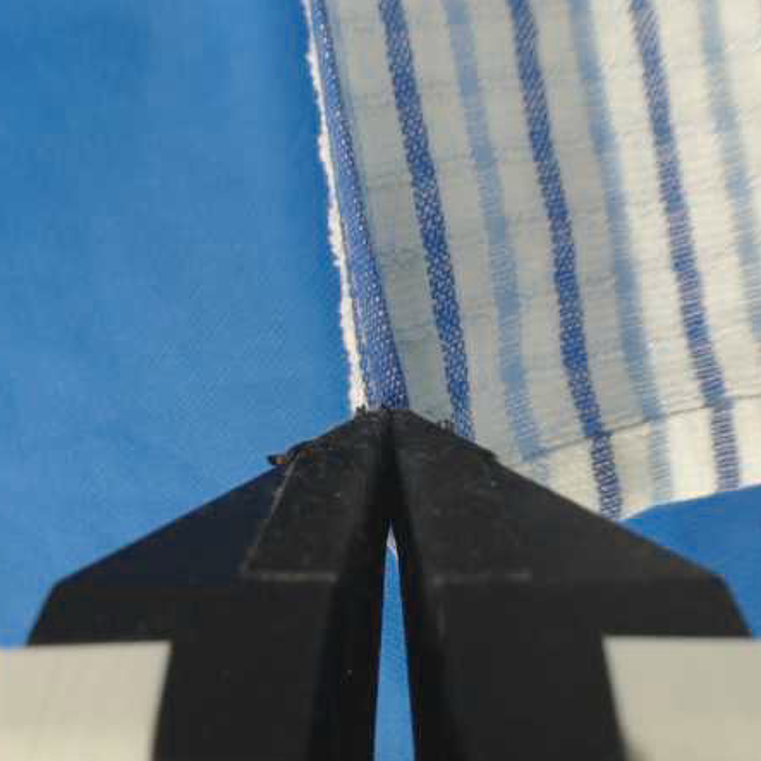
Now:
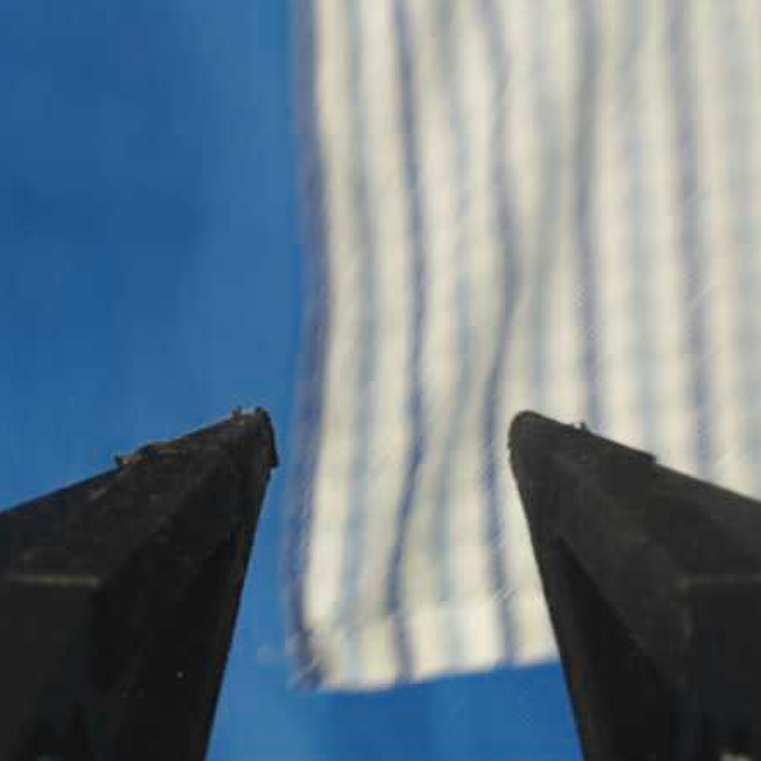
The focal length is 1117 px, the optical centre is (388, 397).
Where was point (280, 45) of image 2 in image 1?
out of view
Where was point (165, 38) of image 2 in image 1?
out of view
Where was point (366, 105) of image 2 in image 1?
out of view
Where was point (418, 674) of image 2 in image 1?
hidden
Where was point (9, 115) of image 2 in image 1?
out of view
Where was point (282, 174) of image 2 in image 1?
out of view
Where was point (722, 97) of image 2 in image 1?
out of view
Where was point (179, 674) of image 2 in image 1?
on the gripper
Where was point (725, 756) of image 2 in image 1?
on the gripper
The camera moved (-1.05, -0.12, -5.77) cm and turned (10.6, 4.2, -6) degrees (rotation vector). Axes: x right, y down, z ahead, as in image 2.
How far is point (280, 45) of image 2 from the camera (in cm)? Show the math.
Match in image 1: out of view, so can't triangulate
Depth ≈ 30.6 cm
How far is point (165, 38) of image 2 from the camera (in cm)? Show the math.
Match in image 1: out of view, so can't triangulate
Depth ≈ 31.1 cm
